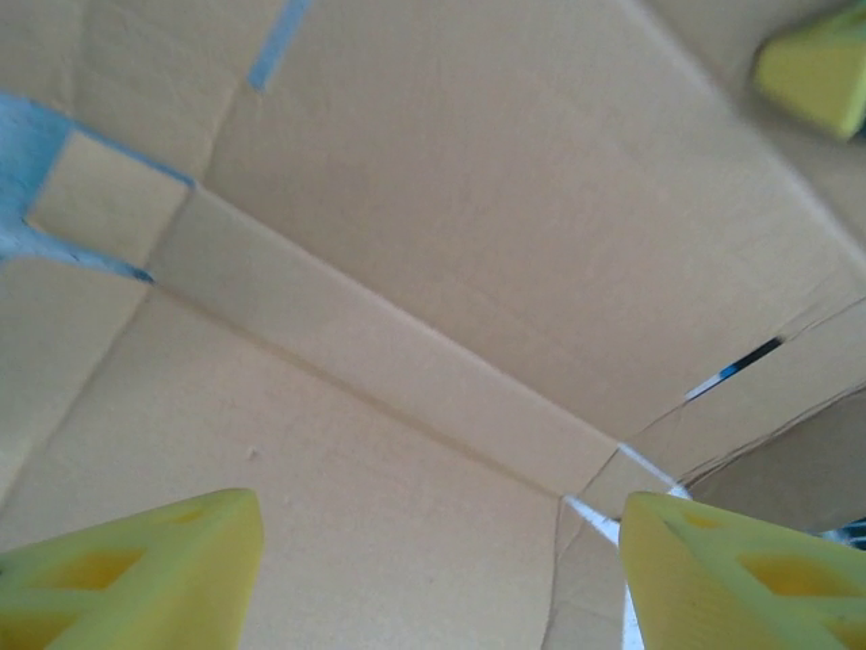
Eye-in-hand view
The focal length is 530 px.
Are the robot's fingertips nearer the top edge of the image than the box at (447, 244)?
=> no
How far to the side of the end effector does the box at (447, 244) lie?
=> right 0.2 centimetres
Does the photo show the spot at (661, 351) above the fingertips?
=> yes
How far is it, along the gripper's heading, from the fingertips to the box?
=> around 16.6 centimetres
